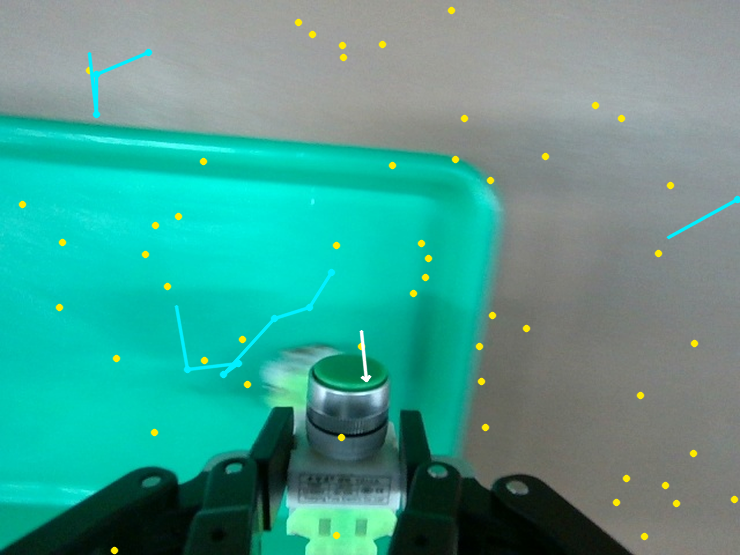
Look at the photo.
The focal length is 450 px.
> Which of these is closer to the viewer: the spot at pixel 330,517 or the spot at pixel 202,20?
the spot at pixel 330,517
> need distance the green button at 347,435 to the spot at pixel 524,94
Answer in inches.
7.0 inches
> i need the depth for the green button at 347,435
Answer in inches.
5.5 inches
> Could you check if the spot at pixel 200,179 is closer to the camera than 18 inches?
yes
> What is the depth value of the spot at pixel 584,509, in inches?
11.9 inches
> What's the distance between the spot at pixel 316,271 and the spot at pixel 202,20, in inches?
5.0 inches
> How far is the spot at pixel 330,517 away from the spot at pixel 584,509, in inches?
9.3 inches
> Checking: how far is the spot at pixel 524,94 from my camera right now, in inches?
8.5 inches
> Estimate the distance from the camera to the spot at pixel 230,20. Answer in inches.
7.9 inches
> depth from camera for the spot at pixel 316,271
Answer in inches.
9.4 inches
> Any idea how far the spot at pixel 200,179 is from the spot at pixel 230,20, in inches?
2.9 inches
